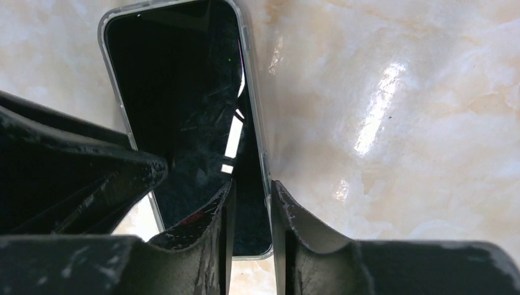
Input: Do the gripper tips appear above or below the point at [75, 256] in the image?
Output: above
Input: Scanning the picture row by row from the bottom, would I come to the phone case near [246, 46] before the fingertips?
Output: no
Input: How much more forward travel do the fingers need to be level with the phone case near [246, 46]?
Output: 3.7cm
